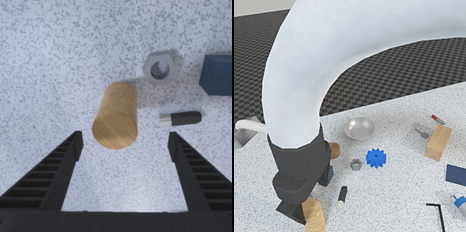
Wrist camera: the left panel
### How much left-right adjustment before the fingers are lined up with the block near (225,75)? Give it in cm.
right by 9.6 cm

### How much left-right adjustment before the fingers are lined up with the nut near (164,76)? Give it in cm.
right by 4.3 cm

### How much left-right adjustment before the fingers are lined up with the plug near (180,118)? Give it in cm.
right by 6.9 cm

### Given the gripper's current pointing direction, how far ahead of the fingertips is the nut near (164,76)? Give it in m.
0.071 m

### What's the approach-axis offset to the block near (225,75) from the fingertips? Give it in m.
0.045 m

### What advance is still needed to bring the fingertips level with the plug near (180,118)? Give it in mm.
69 mm

